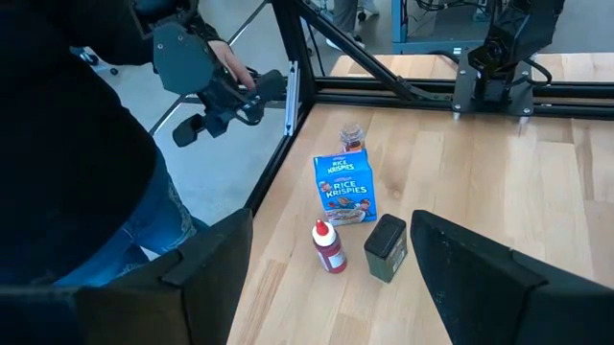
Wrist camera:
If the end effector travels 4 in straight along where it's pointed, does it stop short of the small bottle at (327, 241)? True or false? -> true
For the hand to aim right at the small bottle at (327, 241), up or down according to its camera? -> down
